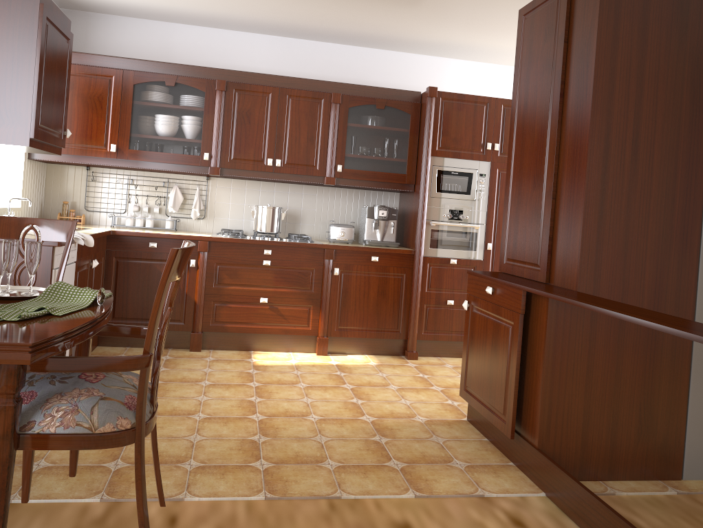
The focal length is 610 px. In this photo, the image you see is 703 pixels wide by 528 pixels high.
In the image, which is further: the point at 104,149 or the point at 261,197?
the point at 261,197

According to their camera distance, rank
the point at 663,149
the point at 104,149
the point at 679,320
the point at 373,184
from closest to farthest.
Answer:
the point at 679,320, the point at 663,149, the point at 104,149, the point at 373,184

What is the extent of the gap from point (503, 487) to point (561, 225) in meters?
1.13

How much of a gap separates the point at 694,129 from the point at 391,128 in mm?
2375

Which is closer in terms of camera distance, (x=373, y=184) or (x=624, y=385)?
(x=624, y=385)

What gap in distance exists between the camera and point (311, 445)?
2.80 metres

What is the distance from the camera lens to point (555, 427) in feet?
8.51

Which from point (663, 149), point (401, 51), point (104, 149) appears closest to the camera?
point (663, 149)

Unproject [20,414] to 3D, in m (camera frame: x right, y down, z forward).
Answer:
(-0.68, 0.31, 1.27)

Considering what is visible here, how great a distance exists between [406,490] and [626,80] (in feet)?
6.23

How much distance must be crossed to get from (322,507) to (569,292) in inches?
49.4

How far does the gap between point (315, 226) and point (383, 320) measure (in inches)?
39.3

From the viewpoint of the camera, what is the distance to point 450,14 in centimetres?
400

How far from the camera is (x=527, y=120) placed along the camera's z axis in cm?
300

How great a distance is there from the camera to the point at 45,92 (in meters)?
3.02

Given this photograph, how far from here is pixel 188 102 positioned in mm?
4309

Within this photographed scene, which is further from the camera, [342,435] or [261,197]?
[261,197]

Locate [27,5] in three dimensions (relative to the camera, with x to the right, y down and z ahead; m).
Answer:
(-1.56, -1.25, 2.84)

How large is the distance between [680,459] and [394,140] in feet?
9.29

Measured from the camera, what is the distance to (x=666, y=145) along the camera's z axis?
257 cm

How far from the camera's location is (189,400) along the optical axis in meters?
3.28

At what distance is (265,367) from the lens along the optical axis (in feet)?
13.3

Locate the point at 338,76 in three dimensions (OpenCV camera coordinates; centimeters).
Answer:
(-11, -155, 494)
